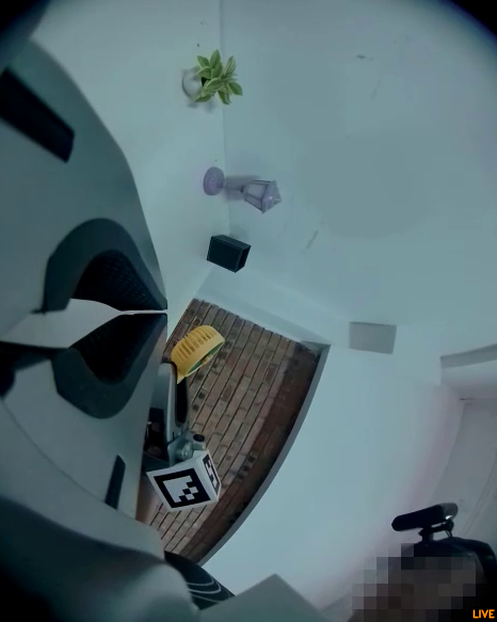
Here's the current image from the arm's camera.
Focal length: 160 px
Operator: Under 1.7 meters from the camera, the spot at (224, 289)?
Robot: Yep
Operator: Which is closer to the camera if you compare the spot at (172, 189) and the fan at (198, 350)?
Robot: Of the spot at (172, 189) and the fan at (198, 350), the camera is closer to the fan at (198, 350).
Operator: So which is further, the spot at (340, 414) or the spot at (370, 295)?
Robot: In terms of distance to the camera, between the spot at (340, 414) and the spot at (370, 295) the larger belongs to the spot at (340, 414).
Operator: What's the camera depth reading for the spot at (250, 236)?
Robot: Looking through the camera, the spot at (250, 236) is about 0.574 meters away.
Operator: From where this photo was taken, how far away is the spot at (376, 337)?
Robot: The z-distance from the camera to the spot at (376, 337) is 0.646 meters.
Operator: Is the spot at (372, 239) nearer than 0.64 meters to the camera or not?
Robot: Yep
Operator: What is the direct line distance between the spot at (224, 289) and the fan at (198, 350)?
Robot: Measured point to point, the spot at (224, 289) and the fan at (198, 350) are 0.633 meters apart.
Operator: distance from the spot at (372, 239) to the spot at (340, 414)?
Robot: The vector from the spot at (372, 239) to the spot at (340, 414) has a length of 0.776 meters.
